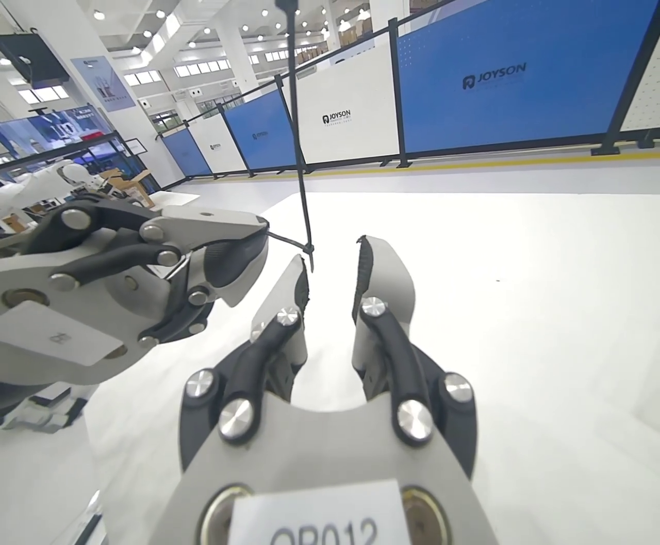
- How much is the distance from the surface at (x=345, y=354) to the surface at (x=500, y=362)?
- 13.6 centimetres
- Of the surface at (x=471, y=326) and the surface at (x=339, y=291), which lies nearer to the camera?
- the surface at (x=471, y=326)
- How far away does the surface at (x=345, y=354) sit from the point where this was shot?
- 23.9 centimetres
